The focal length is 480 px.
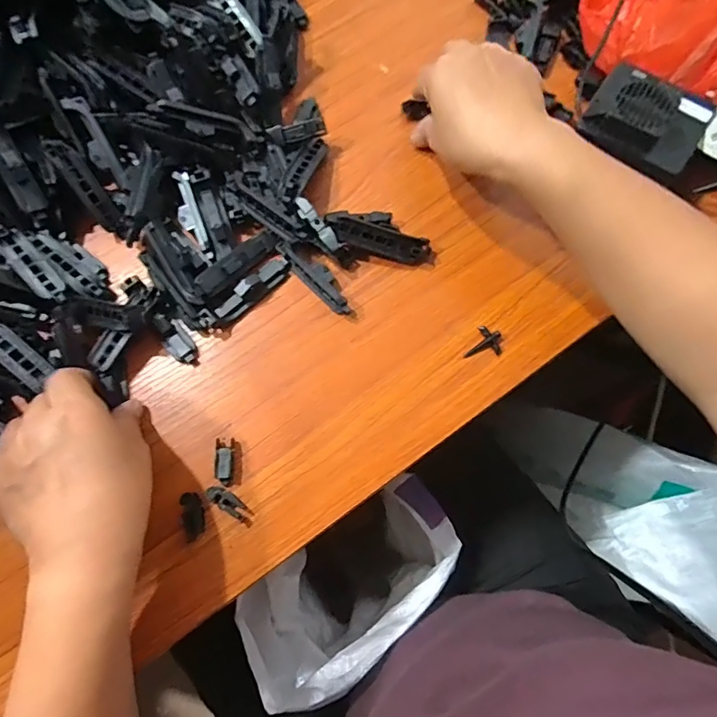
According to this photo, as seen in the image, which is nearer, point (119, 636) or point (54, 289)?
point (119, 636)

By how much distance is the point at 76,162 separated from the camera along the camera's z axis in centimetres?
34.7

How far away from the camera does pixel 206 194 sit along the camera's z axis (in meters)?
0.352

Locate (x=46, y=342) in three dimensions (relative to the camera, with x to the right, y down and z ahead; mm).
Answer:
(-219, -11, 330)

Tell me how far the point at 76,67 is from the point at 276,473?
1.041 ft

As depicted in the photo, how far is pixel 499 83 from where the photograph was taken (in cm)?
30.6

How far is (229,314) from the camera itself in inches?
13.52

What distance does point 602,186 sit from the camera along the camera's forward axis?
0.890ft

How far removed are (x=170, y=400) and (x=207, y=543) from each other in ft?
0.326

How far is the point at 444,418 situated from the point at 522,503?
0.223 metres

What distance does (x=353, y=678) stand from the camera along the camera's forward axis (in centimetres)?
36.9

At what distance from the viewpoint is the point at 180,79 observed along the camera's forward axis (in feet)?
1.167

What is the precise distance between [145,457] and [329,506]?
0.386ft

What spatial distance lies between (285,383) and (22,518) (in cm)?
16.7

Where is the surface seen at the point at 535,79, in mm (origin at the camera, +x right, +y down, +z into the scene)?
(111, -175, 314)

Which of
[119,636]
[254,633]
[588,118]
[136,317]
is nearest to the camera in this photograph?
[119,636]

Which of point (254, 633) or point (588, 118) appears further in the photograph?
point (254, 633)

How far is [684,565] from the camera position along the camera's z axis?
1.766 ft

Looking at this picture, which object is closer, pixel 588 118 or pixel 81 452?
pixel 81 452

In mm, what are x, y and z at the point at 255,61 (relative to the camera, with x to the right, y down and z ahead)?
(-78, -225, 368)

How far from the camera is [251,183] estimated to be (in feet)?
1.192

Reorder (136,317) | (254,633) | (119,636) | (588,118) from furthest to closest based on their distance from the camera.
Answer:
1. (254,633)
2. (588,118)
3. (136,317)
4. (119,636)

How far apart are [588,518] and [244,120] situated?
0.586m
